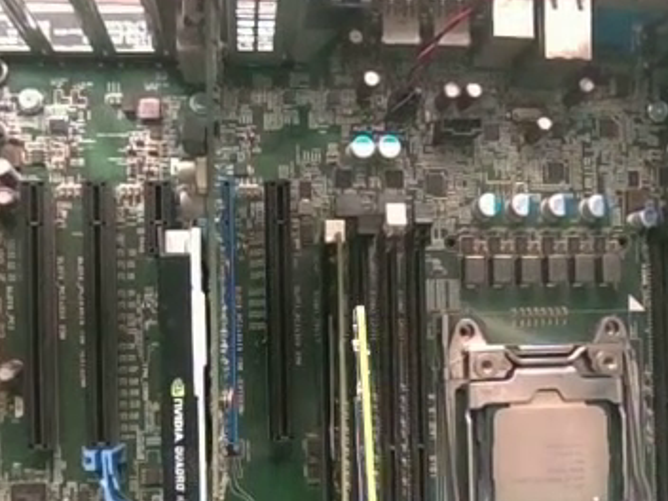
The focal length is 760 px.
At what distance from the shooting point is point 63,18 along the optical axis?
23.9 cm

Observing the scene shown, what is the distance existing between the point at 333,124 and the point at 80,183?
9.0 cm

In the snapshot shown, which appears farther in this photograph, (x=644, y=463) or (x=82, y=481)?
(x=644, y=463)

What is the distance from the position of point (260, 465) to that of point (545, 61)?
17.1 cm

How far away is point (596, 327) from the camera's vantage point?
0.279m

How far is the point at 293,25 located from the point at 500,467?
0.540ft

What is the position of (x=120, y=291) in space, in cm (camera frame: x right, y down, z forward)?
(-7.4, 1.4, 26.0)

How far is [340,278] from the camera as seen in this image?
26.3cm

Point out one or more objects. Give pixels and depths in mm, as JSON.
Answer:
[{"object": "CPU socket", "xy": [551, 448], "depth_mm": 264}, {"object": "black graphics card", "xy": [181, 420], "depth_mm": 190}]

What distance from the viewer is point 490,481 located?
10.32 inches

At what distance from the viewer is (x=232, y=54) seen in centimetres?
26.4

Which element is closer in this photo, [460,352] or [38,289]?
[38,289]

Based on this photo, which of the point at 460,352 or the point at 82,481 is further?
the point at 460,352

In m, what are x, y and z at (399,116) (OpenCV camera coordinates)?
(0.024, -0.047, 0.277)

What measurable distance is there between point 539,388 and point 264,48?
152 mm

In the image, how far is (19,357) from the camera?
0.823 ft

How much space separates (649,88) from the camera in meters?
0.294

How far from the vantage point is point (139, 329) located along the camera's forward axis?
0.259 meters
